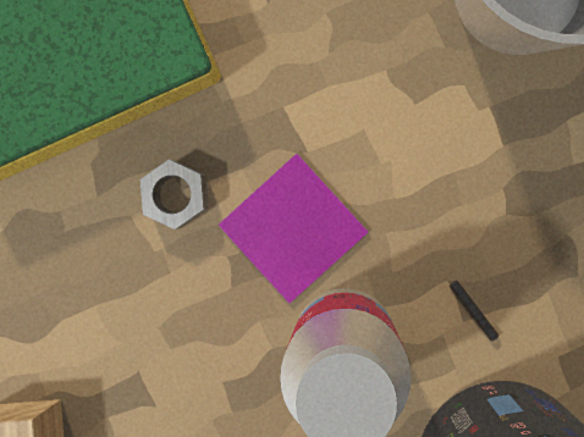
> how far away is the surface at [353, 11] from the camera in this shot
31.5 cm.
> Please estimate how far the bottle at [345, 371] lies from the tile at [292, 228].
11.0 cm.
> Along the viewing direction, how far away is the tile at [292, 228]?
31.6 cm.
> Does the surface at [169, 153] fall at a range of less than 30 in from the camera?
Yes.
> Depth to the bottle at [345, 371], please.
21.6 cm.
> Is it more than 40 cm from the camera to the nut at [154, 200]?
No.
